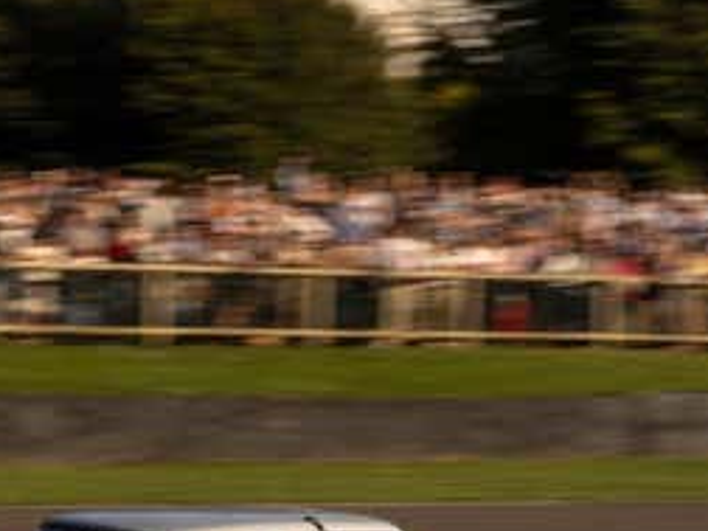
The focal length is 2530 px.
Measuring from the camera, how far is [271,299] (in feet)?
90.5

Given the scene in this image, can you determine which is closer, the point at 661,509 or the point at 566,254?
the point at 661,509

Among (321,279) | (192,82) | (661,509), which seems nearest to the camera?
(661,509)

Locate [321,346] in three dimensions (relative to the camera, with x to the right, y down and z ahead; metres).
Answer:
(-0.36, 0.90, 27.93)

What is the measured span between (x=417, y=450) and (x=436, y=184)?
18.4 feet

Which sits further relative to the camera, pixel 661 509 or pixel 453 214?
pixel 453 214

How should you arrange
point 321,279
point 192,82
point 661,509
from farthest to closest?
point 192,82 > point 321,279 > point 661,509

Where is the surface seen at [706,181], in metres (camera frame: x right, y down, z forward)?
(6.75, -1.61, 48.84)

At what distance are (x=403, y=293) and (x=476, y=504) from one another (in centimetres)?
653

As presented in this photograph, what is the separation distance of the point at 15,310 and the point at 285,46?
70.0ft

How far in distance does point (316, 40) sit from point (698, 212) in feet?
54.1

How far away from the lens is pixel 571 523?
2129 centimetres

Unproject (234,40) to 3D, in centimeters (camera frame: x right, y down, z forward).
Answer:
(-222, -416, 4706)

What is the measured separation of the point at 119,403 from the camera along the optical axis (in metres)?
24.0

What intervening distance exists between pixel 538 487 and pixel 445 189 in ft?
20.9

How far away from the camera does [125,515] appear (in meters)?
10.4

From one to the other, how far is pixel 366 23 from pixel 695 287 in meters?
19.2

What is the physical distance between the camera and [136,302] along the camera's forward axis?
88.1ft

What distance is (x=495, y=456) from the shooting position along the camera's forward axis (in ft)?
86.1

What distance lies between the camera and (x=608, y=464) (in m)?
26.8

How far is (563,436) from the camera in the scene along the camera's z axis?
2677cm

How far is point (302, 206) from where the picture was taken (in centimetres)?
2870

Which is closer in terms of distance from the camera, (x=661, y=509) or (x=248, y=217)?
(x=661, y=509)
